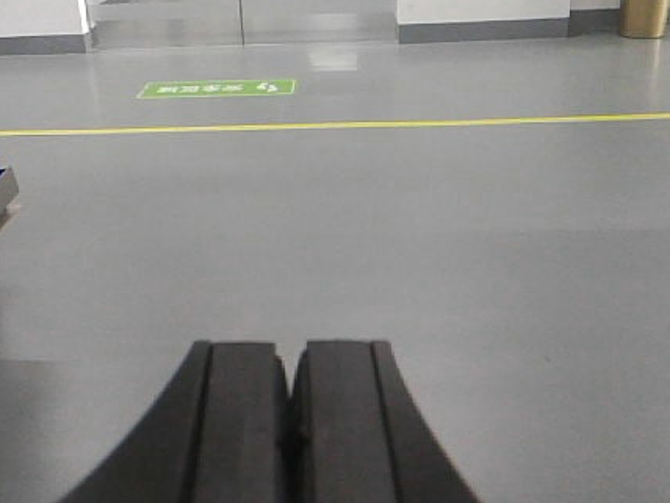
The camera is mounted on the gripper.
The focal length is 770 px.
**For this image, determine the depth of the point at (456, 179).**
2.51 meters

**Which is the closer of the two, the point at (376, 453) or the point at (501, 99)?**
the point at (376, 453)

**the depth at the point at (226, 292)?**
1.92 meters

